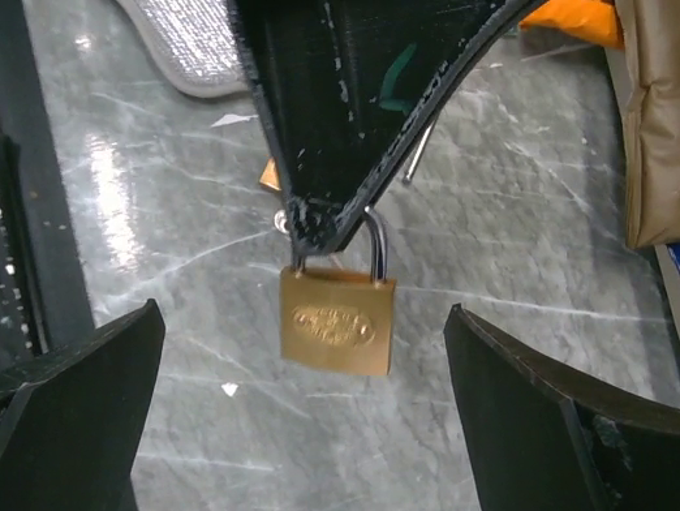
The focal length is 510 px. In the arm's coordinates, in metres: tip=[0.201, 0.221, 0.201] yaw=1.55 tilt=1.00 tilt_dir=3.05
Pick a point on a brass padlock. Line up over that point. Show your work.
Brass padlock: pixel (336, 323)
Spot straight below the gripper: (299, 321)
Offset right in the image ≈ 0.011 m
Offset up in the image ≈ -0.001 m
Image right, in the arm's axes = (cos(yaw), sin(yaw)) = (cos(1.55), sin(1.55)) = (0.021, 1.000)
Image up, in the arm's axes = (-sin(yaw), cos(yaw)) = (-1.000, 0.021)
Move = offset right * image right + offset up * image up = 0.011 * (0.021, 1.000) + (-0.001) * (-1.000, 0.021) = (0.001, 0.011) m
Target = tip + move = (0.201, 0.221) + (0.001, 0.011) = (0.202, 0.232) m
Distance to move = sqrt(0.001^2 + 0.011^2) = 0.011 m
Lined up before moving (within 0.02 m)? 0.011 < 0.02, so yes
